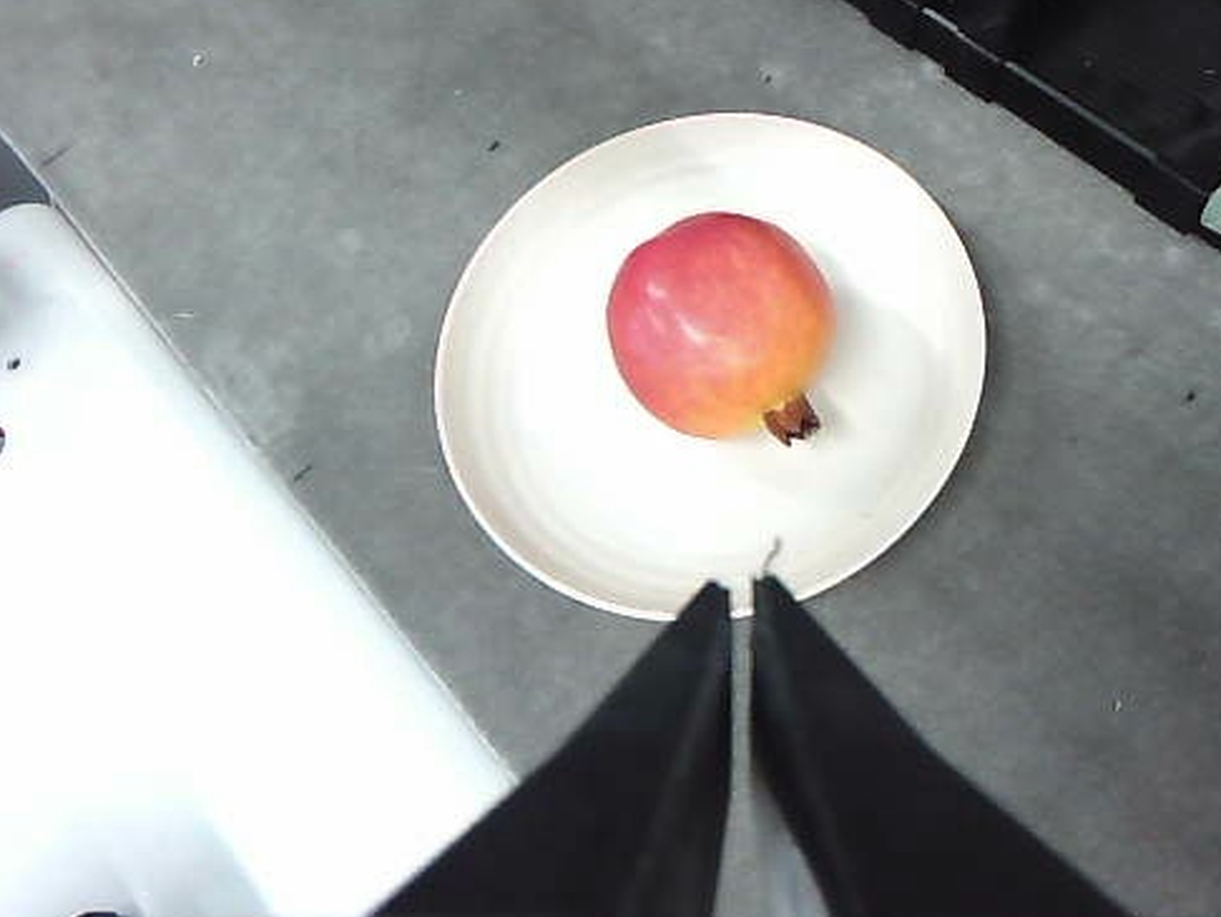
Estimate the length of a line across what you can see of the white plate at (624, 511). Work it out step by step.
Real span ≈ 20.0 cm
Opposite edges: (438, 365), (983, 365)
Span in the image = 983 - 438 = 545 px
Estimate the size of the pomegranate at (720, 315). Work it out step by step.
Real span ≈ 7.7 cm
Opposite edges: (710, 437), (729, 214)
Span in the image = √((729 - 710)² + (437 - 214)²) = 224 px
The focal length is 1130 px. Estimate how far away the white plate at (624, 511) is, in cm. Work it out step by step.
Distance from the camera = focal length × real span / span in the image = 1130 × 20.0 / 545 = 41.5 cm
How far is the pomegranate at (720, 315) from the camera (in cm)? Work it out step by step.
Distance from the camera = focal length × real span / span in the image = 1130 × 7.7 / 224 = 38.8 cm
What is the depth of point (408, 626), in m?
0.408
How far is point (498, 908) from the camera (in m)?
0.068
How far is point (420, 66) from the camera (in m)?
0.521
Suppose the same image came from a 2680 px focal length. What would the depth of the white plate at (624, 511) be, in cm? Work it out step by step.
Distance from the camera = focal length × real span / span in the image = 2680 × 20.0 / 545 = 98.3 cm
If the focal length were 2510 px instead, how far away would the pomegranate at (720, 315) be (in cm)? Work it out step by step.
Distance from the camera = focal length × real span / span in the image = 2510 × 7.7 / 224 = 86.3 cm
